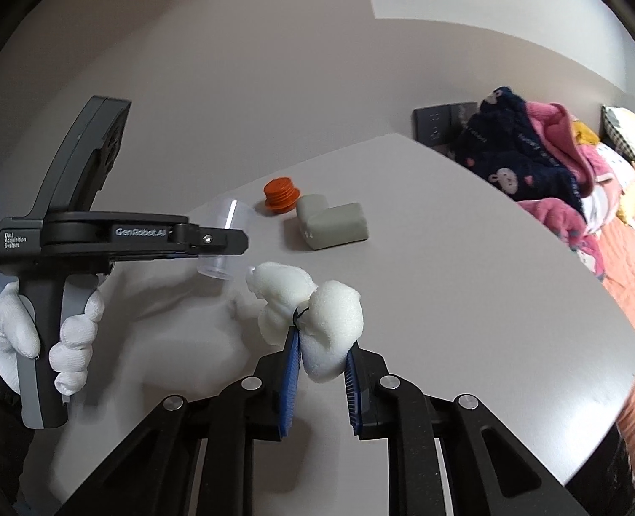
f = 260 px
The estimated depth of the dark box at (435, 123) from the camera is 41.1 cm.
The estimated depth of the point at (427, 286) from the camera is 19.2 cm.
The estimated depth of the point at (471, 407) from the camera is 5.7 cm.
